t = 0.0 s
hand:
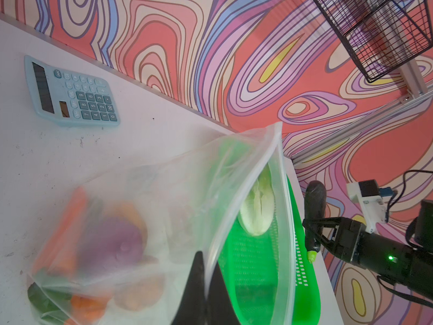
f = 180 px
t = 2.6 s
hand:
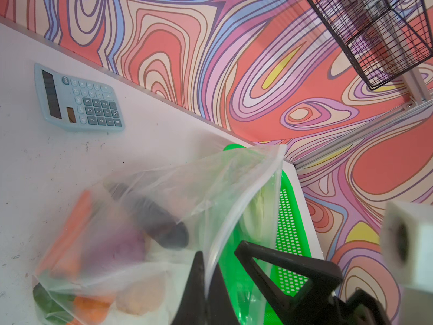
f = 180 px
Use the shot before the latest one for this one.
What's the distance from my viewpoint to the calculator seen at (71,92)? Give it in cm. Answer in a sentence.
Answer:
It's about 33.1 cm away.
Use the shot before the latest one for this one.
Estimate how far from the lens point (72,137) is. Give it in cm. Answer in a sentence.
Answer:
I'd say 32.3 cm.
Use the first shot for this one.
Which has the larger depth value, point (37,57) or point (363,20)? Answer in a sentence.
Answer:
That would be point (363,20).
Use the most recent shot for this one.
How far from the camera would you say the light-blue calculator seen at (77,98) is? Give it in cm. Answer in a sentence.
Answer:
The depth is 33.9 cm.
